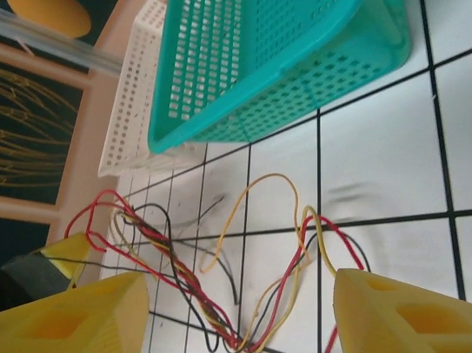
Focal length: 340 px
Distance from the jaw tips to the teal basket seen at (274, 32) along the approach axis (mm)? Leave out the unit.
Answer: 352
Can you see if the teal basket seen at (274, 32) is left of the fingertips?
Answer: Nope
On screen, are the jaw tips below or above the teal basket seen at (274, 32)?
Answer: Below
